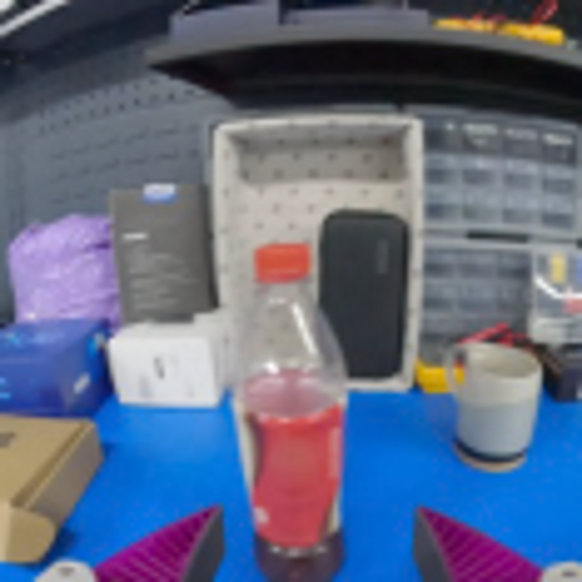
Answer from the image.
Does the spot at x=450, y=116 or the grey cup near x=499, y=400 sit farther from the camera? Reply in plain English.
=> In terms of distance to the camera, between the spot at x=450, y=116 and the grey cup near x=499, y=400 the larger belongs to the spot at x=450, y=116.
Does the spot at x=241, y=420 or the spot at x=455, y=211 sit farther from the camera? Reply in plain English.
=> In terms of distance to the camera, between the spot at x=241, y=420 and the spot at x=455, y=211 the larger belongs to the spot at x=455, y=211.
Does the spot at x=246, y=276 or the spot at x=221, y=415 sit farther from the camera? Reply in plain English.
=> In terms of distance to the camera, between the spot at x=246, y=276 and the spot at x=221, y=415 the larger belongs to the spot at x=246, y=276.
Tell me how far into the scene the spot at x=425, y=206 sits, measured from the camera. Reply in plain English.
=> The depth of the spot at x=425, y=206 is 57.7 centimeters.
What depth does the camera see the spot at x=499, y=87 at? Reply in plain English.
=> The distance from the camera to the spot at x=499, y=87 is 61.2 centimeters.
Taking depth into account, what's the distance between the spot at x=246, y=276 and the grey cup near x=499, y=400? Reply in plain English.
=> Straight-line distance, the spot at x=246, y=276 to the grey cup near x=499, y=400: 38.1 centimeters.
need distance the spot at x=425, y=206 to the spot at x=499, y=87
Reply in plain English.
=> The distance from the spot at x=425, y=206 to the spot at x=499, y=87 is 28.5 centimeters.
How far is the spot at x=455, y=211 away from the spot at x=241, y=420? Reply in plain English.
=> Measured in 3D, the distance from the spot at x=455, y=211 to the spot at x=241, y=420 is 45.9 centimeters.
